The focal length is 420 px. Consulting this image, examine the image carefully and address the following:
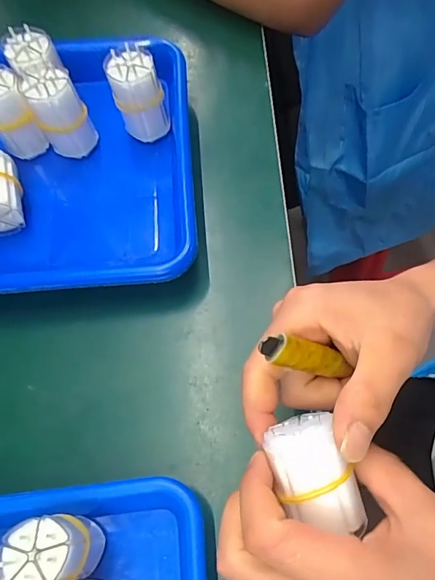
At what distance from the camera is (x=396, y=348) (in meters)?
0.19

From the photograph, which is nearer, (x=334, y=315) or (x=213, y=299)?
(x=334, y=315)

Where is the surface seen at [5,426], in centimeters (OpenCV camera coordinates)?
(-15.2, 10.7, 32.4)

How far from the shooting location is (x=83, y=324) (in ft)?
1.20

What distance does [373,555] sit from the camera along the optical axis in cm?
14.9

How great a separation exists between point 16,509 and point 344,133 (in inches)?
25.20

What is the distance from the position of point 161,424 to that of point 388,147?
0.54 metres

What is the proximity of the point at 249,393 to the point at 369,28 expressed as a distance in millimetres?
508

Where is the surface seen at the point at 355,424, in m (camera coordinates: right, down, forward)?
(0.062, 0.062, 0.174)

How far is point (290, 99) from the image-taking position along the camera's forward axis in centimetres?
86.6

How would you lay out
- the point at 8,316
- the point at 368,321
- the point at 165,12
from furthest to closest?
1. the point at 165,12
2. the point at 8,316
3. the point at 368,321

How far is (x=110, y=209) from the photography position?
16.97 inches

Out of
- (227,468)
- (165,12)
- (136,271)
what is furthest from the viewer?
(165,12)

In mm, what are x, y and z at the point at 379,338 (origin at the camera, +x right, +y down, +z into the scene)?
(80, 26, 198)

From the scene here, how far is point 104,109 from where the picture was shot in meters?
0.45

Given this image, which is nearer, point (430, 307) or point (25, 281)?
point (430, 307)

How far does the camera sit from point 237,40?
505 mm

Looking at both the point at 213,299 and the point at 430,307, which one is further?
the point at 213,299

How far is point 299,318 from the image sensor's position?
209mm

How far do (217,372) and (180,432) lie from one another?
0.175ft

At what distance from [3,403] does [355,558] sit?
0.940 ft

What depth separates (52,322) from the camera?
37.0 cm

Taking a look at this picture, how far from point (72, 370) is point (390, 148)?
54.9 cm
